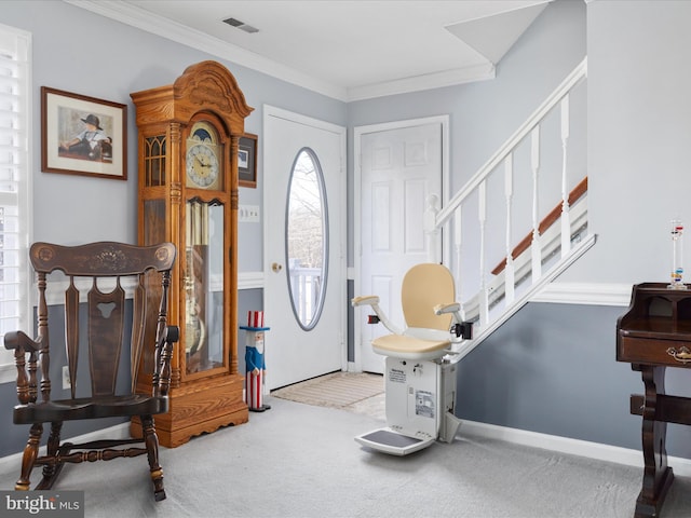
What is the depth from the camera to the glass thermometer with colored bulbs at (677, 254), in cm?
273.4
